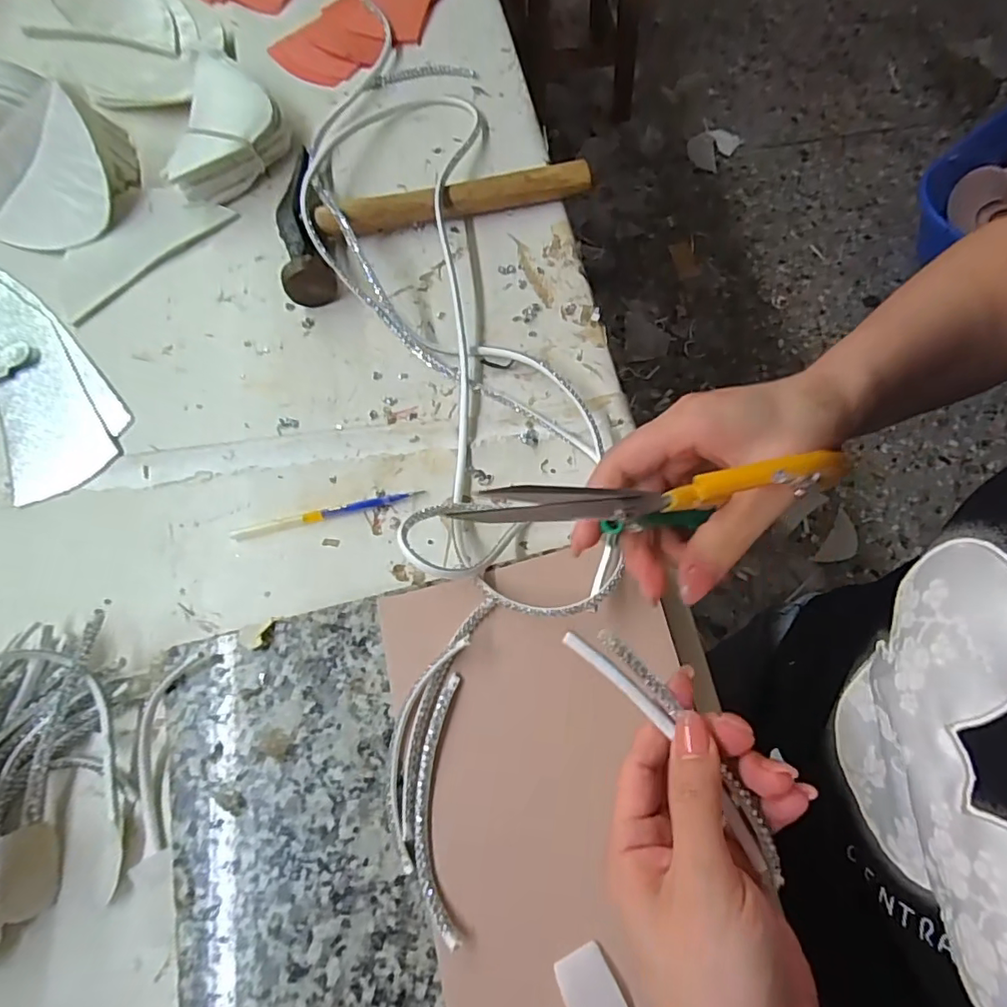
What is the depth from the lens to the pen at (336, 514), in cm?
36.4
